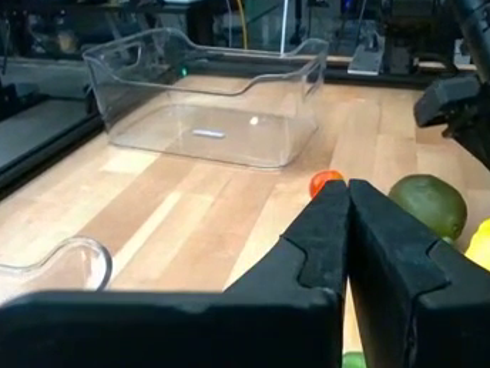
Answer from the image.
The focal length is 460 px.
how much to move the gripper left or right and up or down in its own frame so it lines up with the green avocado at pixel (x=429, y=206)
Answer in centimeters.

Shift 8.6 centimeters right and 13.0 centimeters down.

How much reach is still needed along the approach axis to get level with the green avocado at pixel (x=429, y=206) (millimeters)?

That'd be 220 millimeters.

